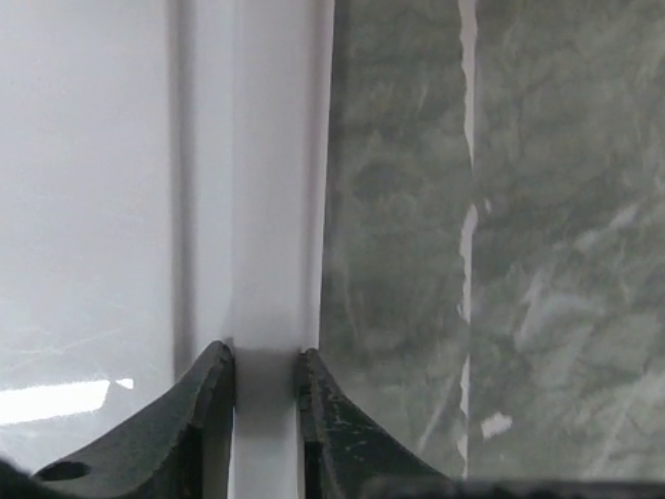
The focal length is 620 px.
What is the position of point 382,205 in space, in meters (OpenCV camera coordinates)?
(0.012, -0.011, 0.155)

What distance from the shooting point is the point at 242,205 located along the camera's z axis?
146 mm

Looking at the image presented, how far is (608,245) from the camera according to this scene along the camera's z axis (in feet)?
0.545

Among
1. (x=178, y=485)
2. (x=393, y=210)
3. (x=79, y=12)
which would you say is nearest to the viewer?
(x=178, y=485)

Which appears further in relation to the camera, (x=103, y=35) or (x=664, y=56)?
(x=664, y=56)

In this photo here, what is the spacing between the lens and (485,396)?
0.172 metres

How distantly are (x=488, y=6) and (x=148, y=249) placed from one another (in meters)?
0.098

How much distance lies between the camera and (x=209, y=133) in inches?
5.64

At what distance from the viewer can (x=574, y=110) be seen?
156 mm

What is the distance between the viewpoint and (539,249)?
0.164 meters

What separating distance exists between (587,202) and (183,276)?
0.341 feet

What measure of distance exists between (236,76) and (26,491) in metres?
0.118

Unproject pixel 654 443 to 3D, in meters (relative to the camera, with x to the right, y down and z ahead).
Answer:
(0.095, 0.058, 0.184)

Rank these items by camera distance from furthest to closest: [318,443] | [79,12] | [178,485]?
[79,12]
[318,443]
[178,485]

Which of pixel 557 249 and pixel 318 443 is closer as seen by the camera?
pixel 318 443

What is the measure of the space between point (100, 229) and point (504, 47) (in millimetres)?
104

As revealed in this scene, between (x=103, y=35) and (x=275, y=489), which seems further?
(x=275, y=489)

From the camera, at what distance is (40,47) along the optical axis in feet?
0.437

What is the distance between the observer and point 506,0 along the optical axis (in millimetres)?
147

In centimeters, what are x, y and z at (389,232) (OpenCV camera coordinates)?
(1.4, -0.4, 15.7)

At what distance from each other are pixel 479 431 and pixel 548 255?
53 mm

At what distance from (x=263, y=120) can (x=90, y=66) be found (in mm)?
40

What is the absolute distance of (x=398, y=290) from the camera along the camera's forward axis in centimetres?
16.1
